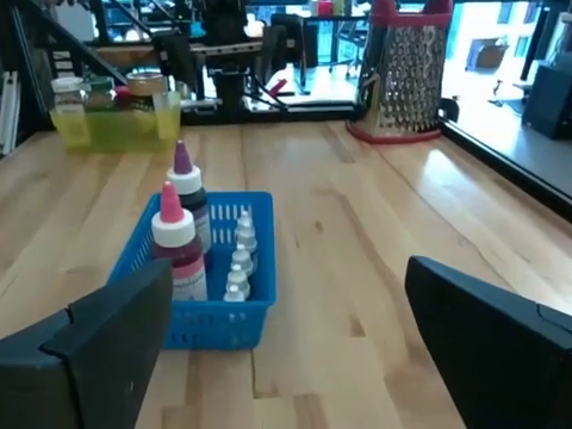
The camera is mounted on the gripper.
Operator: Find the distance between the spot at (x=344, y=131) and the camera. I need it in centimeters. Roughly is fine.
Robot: Around 70 centimeters.
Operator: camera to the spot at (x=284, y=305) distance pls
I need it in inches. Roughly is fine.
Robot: Around 13 inches.
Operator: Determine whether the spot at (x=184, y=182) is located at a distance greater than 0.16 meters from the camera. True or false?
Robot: True.
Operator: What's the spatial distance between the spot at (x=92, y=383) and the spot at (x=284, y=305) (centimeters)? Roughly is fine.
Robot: Around 26 centimeters.
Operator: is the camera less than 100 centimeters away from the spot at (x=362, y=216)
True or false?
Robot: True.
